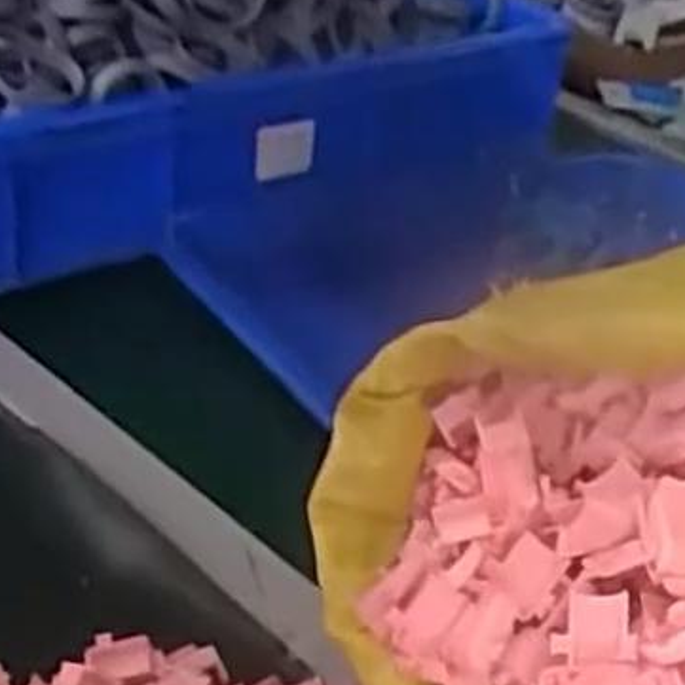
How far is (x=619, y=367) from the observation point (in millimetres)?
517

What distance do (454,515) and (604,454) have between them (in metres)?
0.06

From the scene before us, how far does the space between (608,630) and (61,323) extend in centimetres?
53.1

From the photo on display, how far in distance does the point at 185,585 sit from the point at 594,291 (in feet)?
0.99

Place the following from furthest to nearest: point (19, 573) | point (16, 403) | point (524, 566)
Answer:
point (16, 403) → point (19, 573) → point (524, 566)

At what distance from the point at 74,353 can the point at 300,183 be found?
0.28 metres

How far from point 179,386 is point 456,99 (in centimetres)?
48.4

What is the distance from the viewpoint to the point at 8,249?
2.968 ft

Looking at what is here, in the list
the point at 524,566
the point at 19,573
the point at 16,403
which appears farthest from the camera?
the point at 16,403

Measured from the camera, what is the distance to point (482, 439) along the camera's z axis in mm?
549

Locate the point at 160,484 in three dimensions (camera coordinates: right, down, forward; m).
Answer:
(-0.105, 0.082, 0.810)

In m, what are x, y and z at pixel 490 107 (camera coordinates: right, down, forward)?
(0.133, -0.209, 1.291)

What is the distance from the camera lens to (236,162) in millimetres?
1077

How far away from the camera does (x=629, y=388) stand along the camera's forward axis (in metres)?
0.53

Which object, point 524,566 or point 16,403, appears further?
point 16,403

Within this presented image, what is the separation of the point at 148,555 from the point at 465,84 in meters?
0.63

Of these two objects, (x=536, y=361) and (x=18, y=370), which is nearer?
(x=536, y=361)

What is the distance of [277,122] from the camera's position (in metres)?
1.06

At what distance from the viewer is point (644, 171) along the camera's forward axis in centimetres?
126.3

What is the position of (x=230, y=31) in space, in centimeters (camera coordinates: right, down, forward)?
(-8.5, -23.6, 111.2)

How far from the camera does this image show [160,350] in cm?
90.6

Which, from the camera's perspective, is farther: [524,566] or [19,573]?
[19,573]

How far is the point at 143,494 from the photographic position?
0.80m
